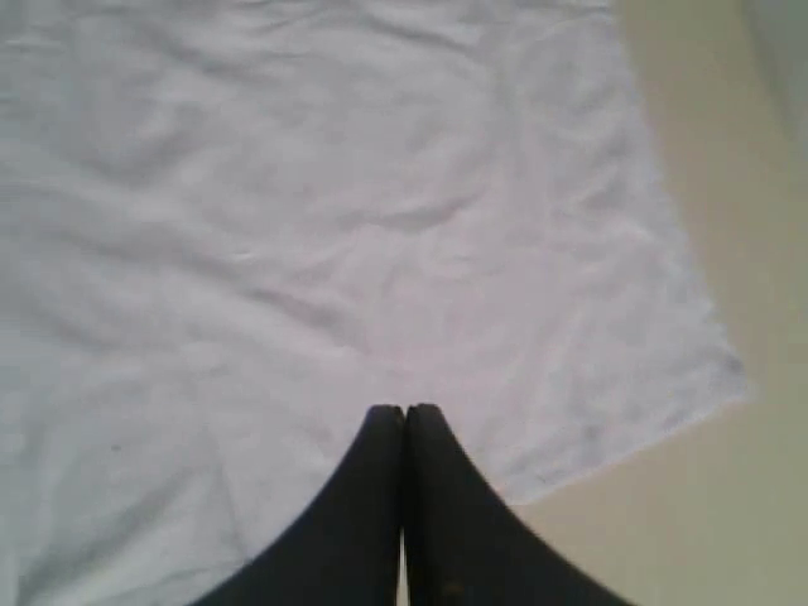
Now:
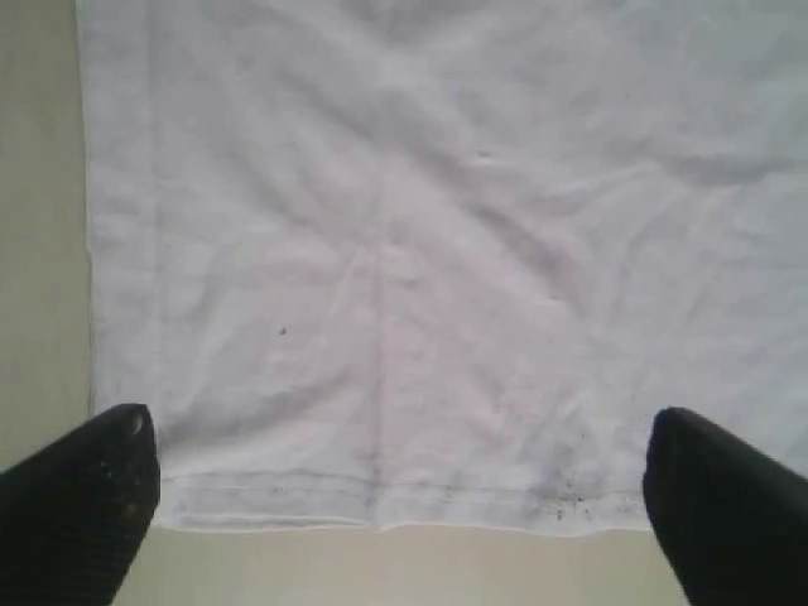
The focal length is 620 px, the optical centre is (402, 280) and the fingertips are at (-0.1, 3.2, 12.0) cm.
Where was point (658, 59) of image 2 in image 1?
[345, 152]
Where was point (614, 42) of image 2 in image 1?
[309, 146]
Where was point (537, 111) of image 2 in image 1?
[271, 210]
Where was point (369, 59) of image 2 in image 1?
[122, 204]
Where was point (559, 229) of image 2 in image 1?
[323, 291]
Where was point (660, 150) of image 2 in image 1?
[372, 215]
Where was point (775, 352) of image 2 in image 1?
[522, 338]
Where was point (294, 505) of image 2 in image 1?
out of view
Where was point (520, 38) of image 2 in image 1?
[239, 160]
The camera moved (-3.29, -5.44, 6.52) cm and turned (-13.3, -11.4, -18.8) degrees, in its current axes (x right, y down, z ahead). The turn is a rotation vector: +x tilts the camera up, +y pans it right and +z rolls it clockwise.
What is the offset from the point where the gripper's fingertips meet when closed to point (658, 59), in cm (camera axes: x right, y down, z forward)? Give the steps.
In image 1: (345, 152)
Lens distortion: small
Corrected for the turn = (345, 152) rotated by (13.3, 11.4, 18.8) degrees = (541, 0)
Parallax in x = 541 − 658 = -117 px
Pixels from centre = 541 − 402 = 139 px
Depth = (focal length × move right − pixels from centre × move ahead) / parallax = (620 × (-3.29) − 139 × 6.52) / (-117) = (-2039.8 − 906.28) / (-117) = -2946.08 / (-117) = 25.2 cm
Right of the camera ≈ 10.3 cm
Down from the camera ≈ -8.8 cm
From the fingertips = (right, down, depth) − fingertips = (10.3, -8.8, 25.2) − (-0.1, 3.2, 12.0) = (10.4, -12.0, 13.2) cm
Would closing now pinch that exact spot? no
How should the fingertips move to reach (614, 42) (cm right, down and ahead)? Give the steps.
In image 1: (309, 146)
Lens distortion: small
Corrected for the turn = (309, 146) rotated by (13.3, 11.4, 18.8) degrees = (506, -17)
Parallax in x = 506 − 614 = -108 px
Pixels from centre = 506 − 402 = 104 px
Depth = (focal length × move right − pixels from centre × move ahead) / parallax = (620 × (-3.29) − 104 × 6.52) / (-108) = (-2039.8 − 678.08) / (-108) = -2717.88 / (-108) = 25.2 cm
Right of the camera = (x − centre x) × depth / focal length = (614 − 402) × 25.2 / 620 = 8.6 cm
Down from the camera = (y − centre y) × depth / focal length = (42 − 280) × 25.2 / 620 = -9.7 cm
From the fingertips = (right, down, depth) − fingertips = (8.6, -9.7, 25.2) − (-0.1, 3.2, 12.0) = (8.7, -12.9, 13.2) cm
Would closing now pinch that exact spot? no
